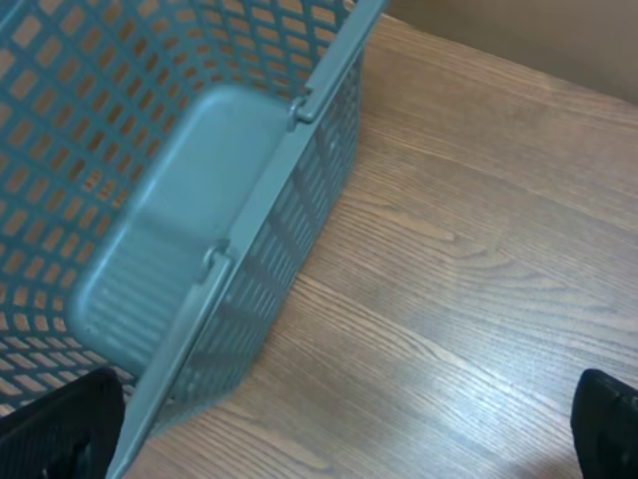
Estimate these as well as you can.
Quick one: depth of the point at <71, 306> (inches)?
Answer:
Estimated at 19.8 in.
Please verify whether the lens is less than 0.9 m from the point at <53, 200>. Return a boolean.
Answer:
true
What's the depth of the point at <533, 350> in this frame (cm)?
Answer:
44.7 cm or so.
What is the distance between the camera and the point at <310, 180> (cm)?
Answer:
It's 35.2 cm away.
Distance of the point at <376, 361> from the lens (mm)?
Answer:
About 469 mm from the camera.
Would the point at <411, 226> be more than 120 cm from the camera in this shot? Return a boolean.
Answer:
false
